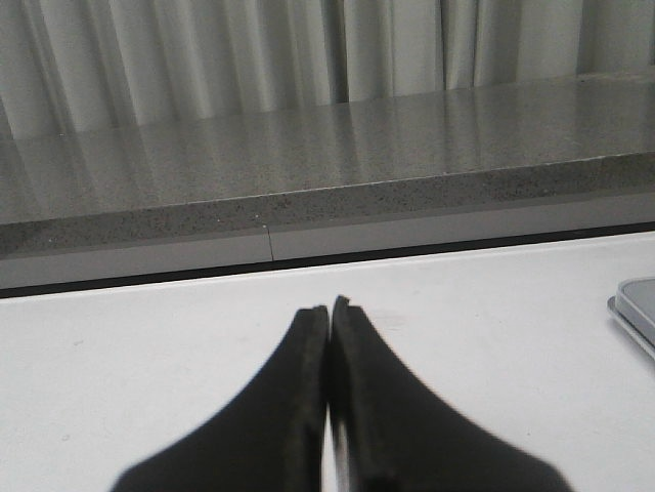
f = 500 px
Q: Depth-wise, the spot at pixel x=149, y=22 or the scale at x=636, y=314: which comes first?
A: The closer one is the scale at x=636, y=314.
Q: Tell me how far into the scene the spot at pixel x=162, y=358 sits, measured from the camera. Answer in cm.
A: Maybe 46 centimeters.
Q: Give me the depth of the spot at pixel x=413, y=324. Answer in cm.
A: Somewhere near 47 centimeters.
Q: depth of the spot at pixel x=20, y=440
Answer in cm.
A: 38 centimeters, roughly.
Q: How far does the camera sit from the spot at pixel x=401, y=40 (cm)?
A: Roughly 110 centimeters.
Q: Report the point-to-point distance between the spot at pixel x=201, y=370 and the scale at x=636, y=314. Answer in cm.
A: About 35 centimeters.
Q: Determine whether the spot at pixel x=472, y=250 is positioned at a distance of less than 30 centimeters from the camera. (Y/N)
A: N
